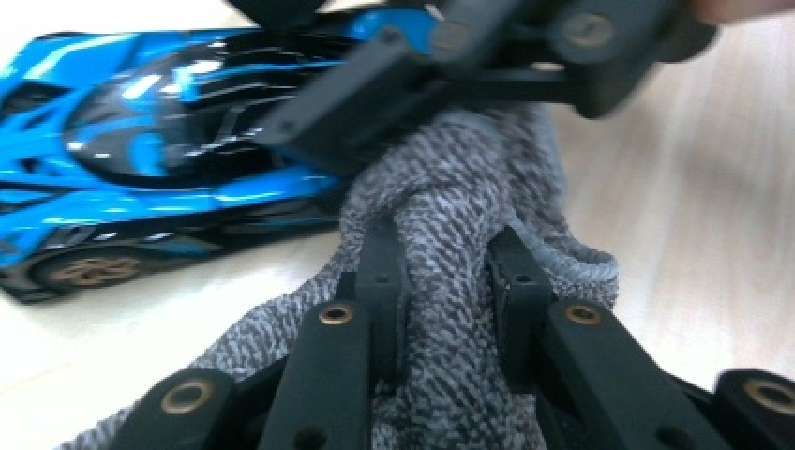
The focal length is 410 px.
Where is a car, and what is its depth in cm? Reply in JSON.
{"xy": [141, 186], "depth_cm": 9.6}
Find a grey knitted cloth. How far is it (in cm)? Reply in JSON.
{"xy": [467, 180], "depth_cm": 7.9}
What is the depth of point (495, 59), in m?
0.073
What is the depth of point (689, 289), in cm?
13.8
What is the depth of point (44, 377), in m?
0.096
